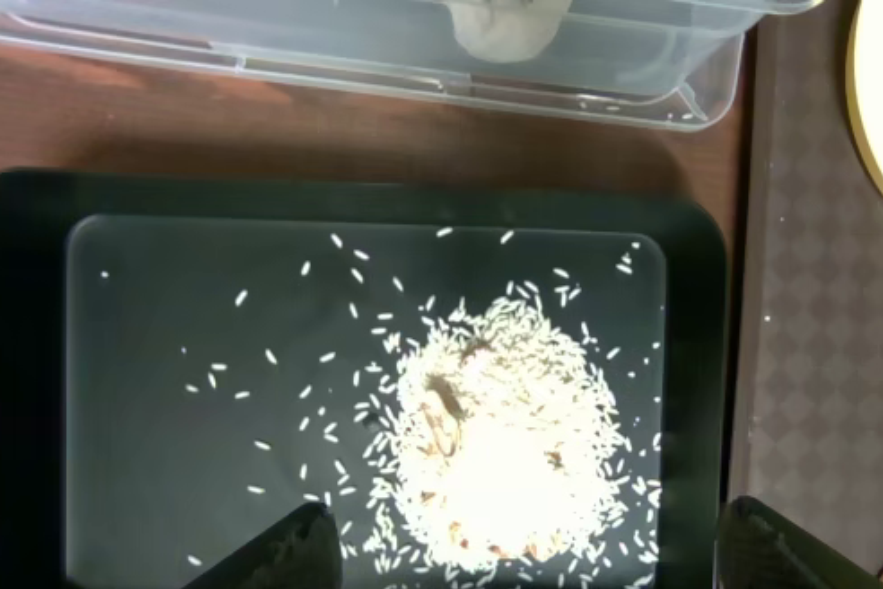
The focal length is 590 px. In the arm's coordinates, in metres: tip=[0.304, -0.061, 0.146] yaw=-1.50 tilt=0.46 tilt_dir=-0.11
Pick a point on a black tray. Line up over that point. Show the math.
Black tray: pixel (49, 324)
Where the gripper would land: (488, 404)
Gap right in the image: about -0.173 m
Gap up in the image: about 0.031 m
Image right, in the arm's axes = (cos(yaw), sin(yaw)) = (cos(-1.50), sin(-1.50)) = (0.071, -0.997)
Image up, in the arm's axes = (-sin(yaw), cos(yaw)) = (0.997, 0.071)
Move = gap right * image right + gap up * image up = -0.173 * (0.071, -0.997) + 0.031 * (0.997, 0.071) = (0.019, 0.175) m
New position = tip + move = (0.304, -0.061) + (0.019, 0.175) = (0.323, 0.114) m
Distance to move = sqrt(0.019^2 + 0.175^2) = 0.176 m
Lined up to begin with (within 0.02 m)? 0.176 >= 0.02, so no
